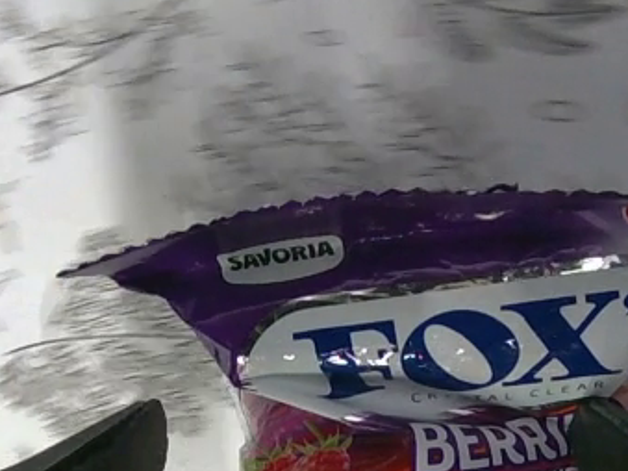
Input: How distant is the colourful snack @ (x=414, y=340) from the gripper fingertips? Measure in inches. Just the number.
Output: 1.1
